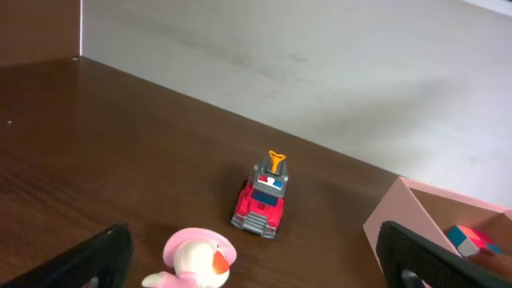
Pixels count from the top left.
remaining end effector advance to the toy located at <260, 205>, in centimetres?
17.7 cm
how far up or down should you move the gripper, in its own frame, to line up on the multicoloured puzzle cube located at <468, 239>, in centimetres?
20.9 cm down
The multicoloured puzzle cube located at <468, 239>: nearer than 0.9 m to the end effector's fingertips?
yep
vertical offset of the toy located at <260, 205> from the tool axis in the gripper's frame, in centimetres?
13.0 cm down
